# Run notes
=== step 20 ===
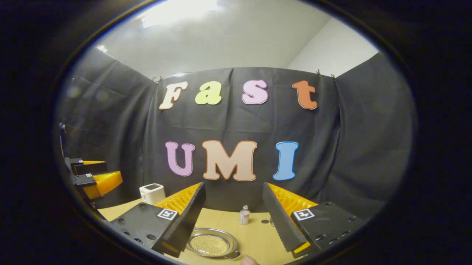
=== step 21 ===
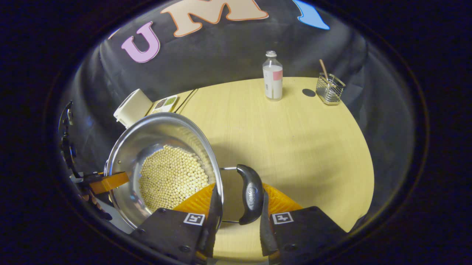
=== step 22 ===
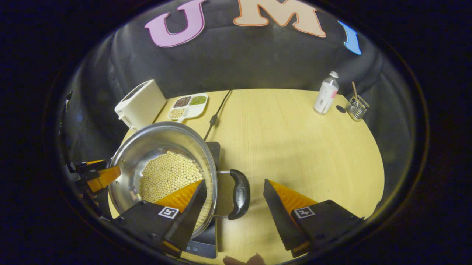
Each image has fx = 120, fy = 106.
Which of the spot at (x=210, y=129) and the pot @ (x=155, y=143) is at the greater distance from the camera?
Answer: The spot at (x=210, y=129).
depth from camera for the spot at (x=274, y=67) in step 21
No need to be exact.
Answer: Around 27 cm.
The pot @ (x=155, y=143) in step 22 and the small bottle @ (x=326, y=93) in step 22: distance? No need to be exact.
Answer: Around 52 cm.
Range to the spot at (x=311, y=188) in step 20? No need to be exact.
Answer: Around 69 cm.
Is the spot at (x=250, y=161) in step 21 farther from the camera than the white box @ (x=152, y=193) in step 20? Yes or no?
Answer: No.
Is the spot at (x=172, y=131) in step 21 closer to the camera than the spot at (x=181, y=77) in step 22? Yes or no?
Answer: Yes.
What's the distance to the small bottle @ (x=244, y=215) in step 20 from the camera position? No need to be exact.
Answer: Around 54 cm.
